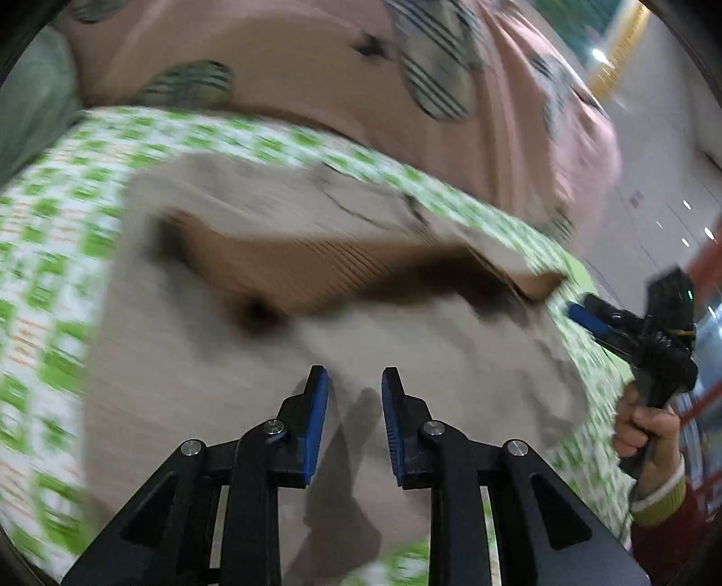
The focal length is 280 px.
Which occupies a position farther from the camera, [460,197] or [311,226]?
[460,197]

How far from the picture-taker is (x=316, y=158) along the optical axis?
29.2 cm

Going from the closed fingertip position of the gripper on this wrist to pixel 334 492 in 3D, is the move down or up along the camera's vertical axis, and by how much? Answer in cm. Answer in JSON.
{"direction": "down", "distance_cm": 6.3}

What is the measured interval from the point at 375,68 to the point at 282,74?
11.4cm

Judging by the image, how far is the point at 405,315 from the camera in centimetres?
20.0

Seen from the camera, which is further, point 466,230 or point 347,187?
point 466,230

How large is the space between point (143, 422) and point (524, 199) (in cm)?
66.7

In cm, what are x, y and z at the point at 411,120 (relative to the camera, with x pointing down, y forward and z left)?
(-25.8, 32.6, -7.9)

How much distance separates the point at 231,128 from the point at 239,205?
144 mm

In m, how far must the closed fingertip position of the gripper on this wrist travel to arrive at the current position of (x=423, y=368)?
0.07

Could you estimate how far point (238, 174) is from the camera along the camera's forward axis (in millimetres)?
202

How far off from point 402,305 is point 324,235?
3.51 inches

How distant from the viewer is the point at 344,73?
0.26 m

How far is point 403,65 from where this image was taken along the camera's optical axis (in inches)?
9.97

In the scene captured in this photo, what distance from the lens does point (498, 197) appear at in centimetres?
46.0

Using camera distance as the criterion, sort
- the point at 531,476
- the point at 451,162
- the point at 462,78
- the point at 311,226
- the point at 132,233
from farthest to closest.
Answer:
the point at 451,162 → the point at 462,78 → the point at 311,226 → the point at 132,233 → the point at 531,476

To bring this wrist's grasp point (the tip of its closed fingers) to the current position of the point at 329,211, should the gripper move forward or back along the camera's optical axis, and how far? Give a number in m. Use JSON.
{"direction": "forward", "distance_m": 0.118}

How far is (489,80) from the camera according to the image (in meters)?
0.28

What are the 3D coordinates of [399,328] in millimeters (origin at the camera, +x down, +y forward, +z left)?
(18, 192, -30)

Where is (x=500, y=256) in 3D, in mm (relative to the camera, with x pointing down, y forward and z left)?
(-66, 359, -209)

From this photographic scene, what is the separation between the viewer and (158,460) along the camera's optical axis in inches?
3.61

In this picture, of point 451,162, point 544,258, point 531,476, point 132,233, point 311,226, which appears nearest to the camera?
point 531,476

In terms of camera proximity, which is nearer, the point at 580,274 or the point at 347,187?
the point at 347,187

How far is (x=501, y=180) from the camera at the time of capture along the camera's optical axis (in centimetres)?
43.2

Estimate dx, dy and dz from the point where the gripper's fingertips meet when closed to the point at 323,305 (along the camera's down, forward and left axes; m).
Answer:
(-0.033, 0.042, 0.019)

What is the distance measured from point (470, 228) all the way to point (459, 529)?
0.38 metres

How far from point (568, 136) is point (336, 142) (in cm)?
53.7
